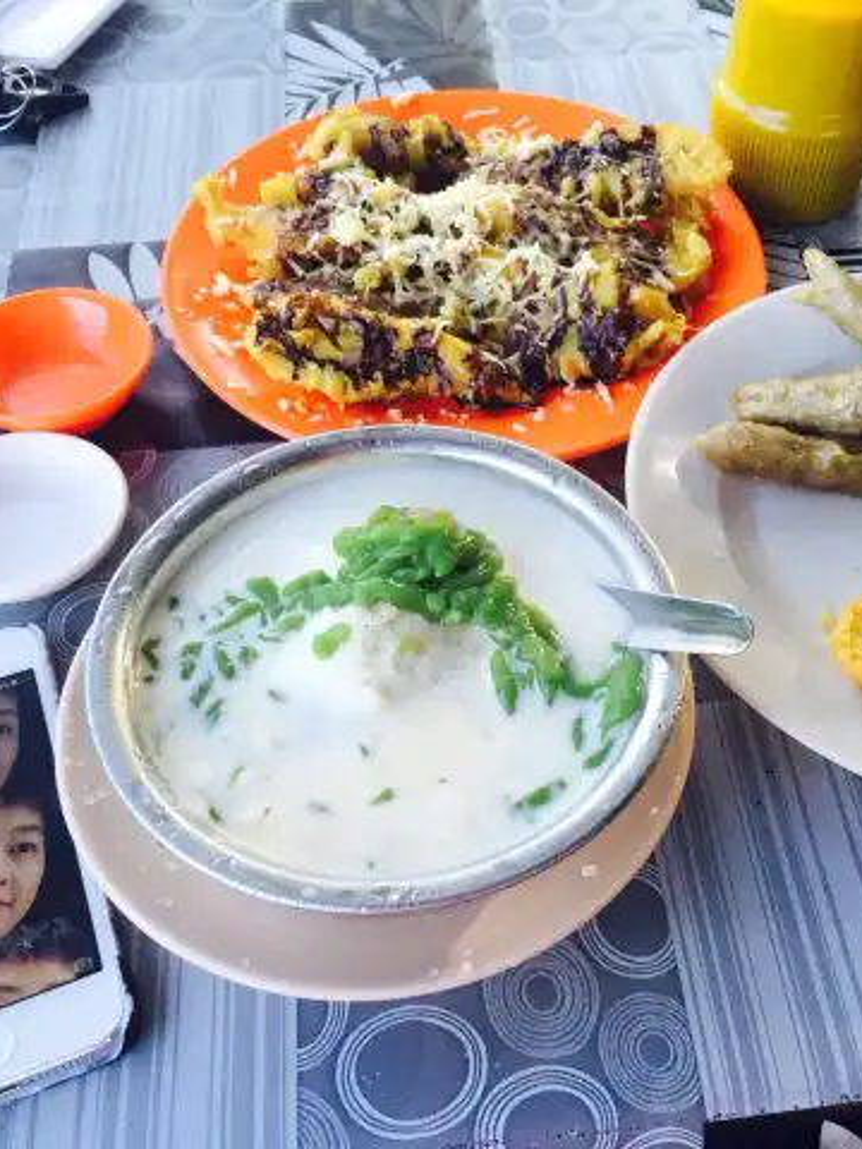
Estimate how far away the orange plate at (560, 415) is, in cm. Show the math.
Opposite edges: (167, 247), (764, 293)
Actual span across the line of sight: about 20.8 cm
Span in pixels = sqrt((764 - 167)^2 + (293 - 247)^2) = 599 px
Focal length: about 1270 px
Distance = focal length * actual span / span in pixels = 1270 * 20.8 / 599 = 44.1 cm
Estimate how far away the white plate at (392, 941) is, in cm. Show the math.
Opposite edges: (56, 774), (685, 786)
Actual span across the line of sight: about 14.6 cm
Span in pixels = sqrt((685 - 56)^2 + (786 - 774)^2) = 629 px
Distance = focal length * actual span / span in pixels = 1270 * 14.6 / 629 = 29.5 cm
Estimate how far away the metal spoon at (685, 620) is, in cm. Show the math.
Opposite edges: (617, 606), (753, 624)
Actual span across the line of sight: about 3.3 cm
Span in pixels = sqrt((753 - 617)^2 + (624 - 606)^2) = 137 px
Distance = focal length * actual span / span in pixels = 1270 * 3.3 / 137 = 30.6 cm
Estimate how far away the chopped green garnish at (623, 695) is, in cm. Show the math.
Opposite edges: (622, 649), (622, 725)
Actual span across the line of sight: about 1.8 cm
Span in pixels = 725 - 649 = 76 px
Distance = focal length * actual span / span in pixels = 1270 * 1.8 / 76 = 30.1 cm
